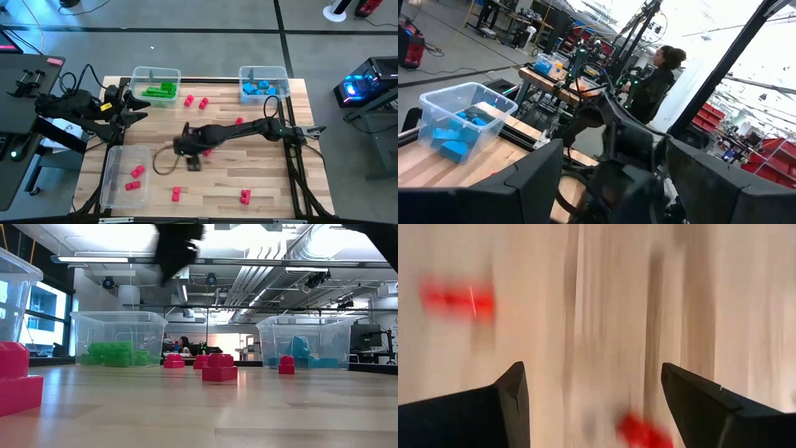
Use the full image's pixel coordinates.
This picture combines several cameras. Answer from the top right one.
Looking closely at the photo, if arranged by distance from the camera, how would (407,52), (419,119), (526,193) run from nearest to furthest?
(526,193) < (419,119) < (407,52)

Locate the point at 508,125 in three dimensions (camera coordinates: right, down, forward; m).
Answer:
(-0.377, 0.052, 0.842)

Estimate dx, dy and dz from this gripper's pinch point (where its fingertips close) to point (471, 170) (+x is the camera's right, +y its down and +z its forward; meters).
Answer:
(-0.381, 0.146, 0.472)

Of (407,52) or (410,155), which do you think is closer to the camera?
(410,155)

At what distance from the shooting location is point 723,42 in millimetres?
4396

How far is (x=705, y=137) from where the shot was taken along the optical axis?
83.01 inches

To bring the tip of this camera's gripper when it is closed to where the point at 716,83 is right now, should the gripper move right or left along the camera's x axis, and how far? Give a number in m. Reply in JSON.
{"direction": "right", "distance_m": 0.395}

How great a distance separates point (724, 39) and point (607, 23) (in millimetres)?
2639

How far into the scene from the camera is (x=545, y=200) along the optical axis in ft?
0.264

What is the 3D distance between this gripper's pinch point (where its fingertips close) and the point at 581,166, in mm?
773

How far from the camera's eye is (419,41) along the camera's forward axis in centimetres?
242.5

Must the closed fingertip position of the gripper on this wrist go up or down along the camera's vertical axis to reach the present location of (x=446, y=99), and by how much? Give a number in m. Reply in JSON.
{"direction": "up", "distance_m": 0.063}

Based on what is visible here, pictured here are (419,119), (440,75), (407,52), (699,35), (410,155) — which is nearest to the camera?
(410,155)

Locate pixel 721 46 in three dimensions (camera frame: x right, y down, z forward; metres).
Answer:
(2.730, -1.474, 4.414)

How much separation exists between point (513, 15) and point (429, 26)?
1.945m

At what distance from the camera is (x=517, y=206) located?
0.058 metres

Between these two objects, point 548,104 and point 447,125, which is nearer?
point 447,125

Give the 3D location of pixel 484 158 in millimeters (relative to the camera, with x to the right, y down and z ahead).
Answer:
(-368, 144, 644)

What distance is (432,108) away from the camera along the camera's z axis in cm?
50.4

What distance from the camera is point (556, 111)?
3.021 m

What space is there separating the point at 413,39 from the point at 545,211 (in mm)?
3275

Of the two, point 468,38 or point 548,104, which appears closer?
point 548,104

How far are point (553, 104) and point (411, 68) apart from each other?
179.5 cm

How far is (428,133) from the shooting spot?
1.808 ft

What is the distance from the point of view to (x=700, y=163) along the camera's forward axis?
0.250ft

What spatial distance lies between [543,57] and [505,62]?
122.20 inches

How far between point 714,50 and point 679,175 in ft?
17.269
